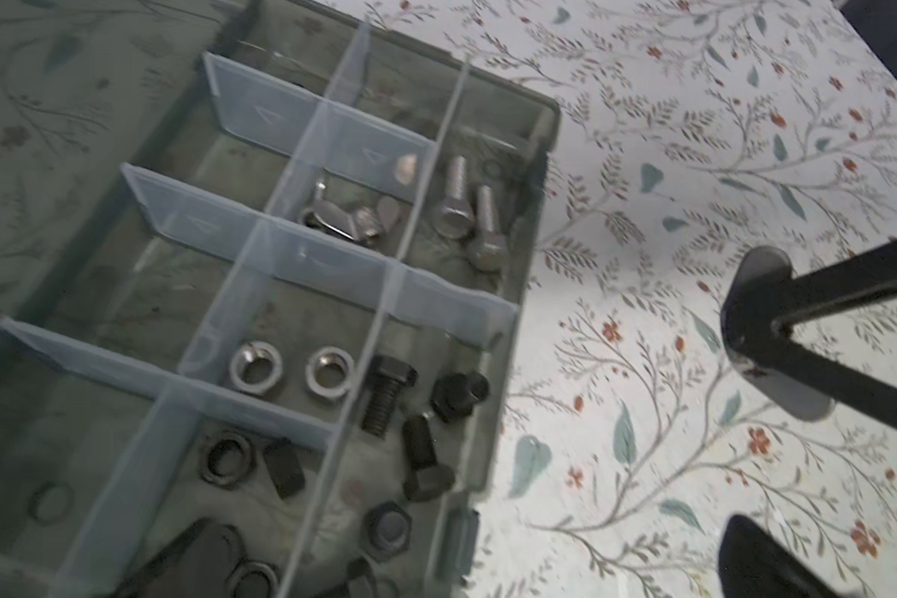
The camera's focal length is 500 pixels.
Of the silver screw at [452, 221] and the silver nut at [255, 366], how many sit further left in the photo than the silver nut at [255, 366]: one or none?

none

Would moving the silver nut at [255, 366] rightward in the camera view bring it horizontally closer to the silver screw at [452, 221]?

yes

If pixel rows were numbered from the bottom of the photo upward, which of the silver screw at [452, 221] or the silver nut at [255, 366] would sit on a lower-numbered row?

the silver nut

For a loop over y counting up from 0 in top-left-origin pixel coordinates, which is reached first, the silver screw at [452, 221] or the silver nut at [255, 366]?

the silver screw

